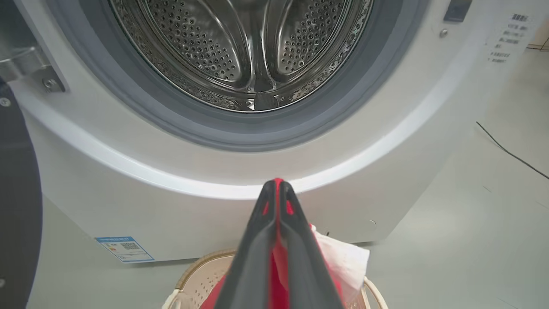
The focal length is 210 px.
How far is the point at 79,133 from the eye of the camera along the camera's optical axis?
0.737 ft

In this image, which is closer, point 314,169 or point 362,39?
point 362,39

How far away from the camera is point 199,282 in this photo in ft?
1.07

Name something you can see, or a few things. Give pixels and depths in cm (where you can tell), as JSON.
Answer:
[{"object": "grey seal", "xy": [274, 132], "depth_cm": 26.6}, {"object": "basket", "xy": [201, 262]}, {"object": "steel drum", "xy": [240, 51]}, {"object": "washing machine door", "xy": [17, 193]}, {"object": "clothes", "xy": [343, 257]}, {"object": "small blue sticker", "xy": [125, 248], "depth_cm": 39.4}]

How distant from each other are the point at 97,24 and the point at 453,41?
0.34 metres

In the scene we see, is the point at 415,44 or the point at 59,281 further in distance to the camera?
the point at 59,281

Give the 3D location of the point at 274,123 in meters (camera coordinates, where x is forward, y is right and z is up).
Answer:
(0.274, -0.001, 0.034)

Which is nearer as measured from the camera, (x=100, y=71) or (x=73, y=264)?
(x=100, y=71)

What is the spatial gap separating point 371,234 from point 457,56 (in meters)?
0.38

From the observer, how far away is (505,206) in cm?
59.3

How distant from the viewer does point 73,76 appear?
0.19 meters

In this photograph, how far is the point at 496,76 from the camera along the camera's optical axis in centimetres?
22.3

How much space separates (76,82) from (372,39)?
298 millimetres

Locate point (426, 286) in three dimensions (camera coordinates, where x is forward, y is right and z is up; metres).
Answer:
(0.428, 0.318, -0.285)

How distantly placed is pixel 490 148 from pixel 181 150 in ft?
3.59

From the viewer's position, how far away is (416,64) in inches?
8.77

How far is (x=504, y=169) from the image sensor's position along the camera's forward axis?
71.1 centimetres

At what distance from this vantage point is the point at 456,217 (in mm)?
561
